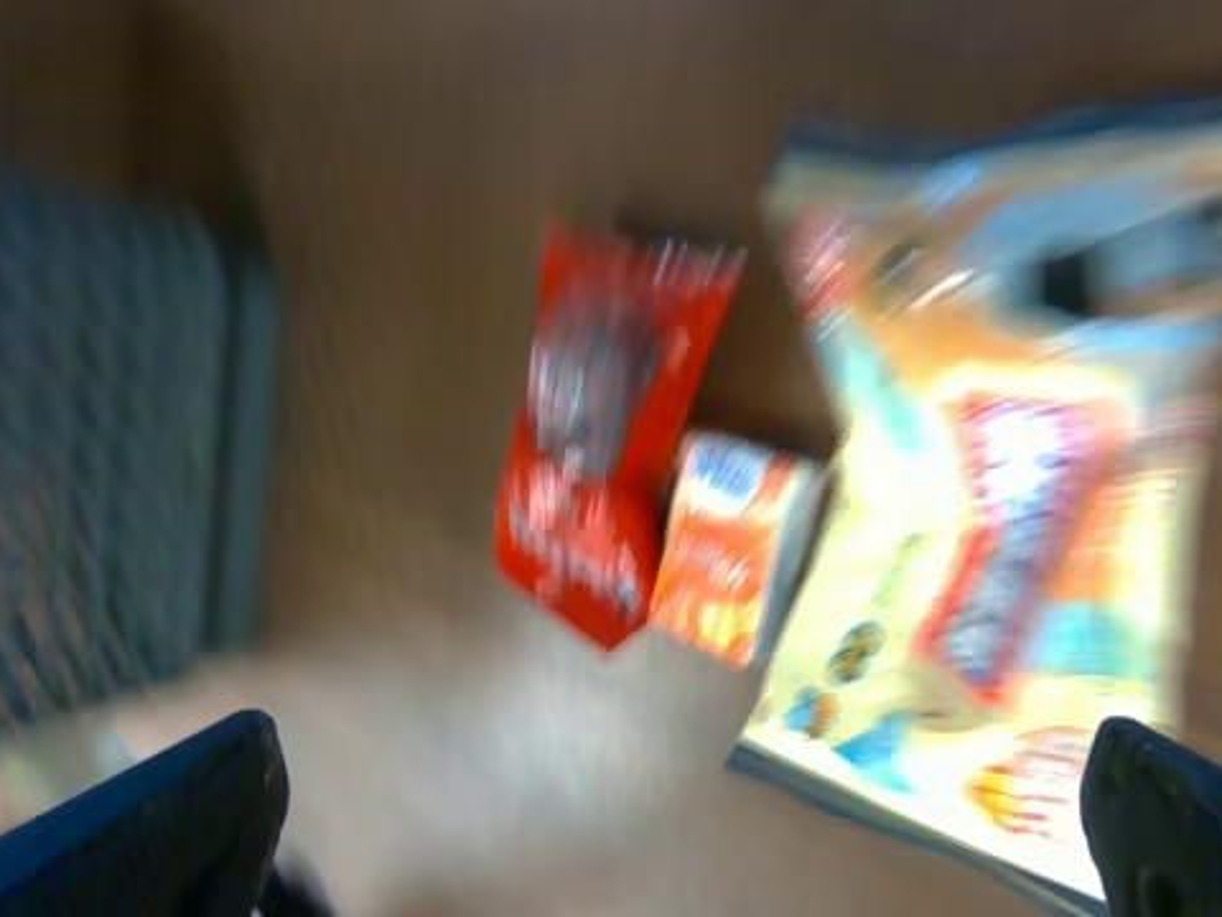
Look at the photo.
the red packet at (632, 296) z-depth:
32.8 cm.
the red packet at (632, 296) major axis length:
16.0 cm.
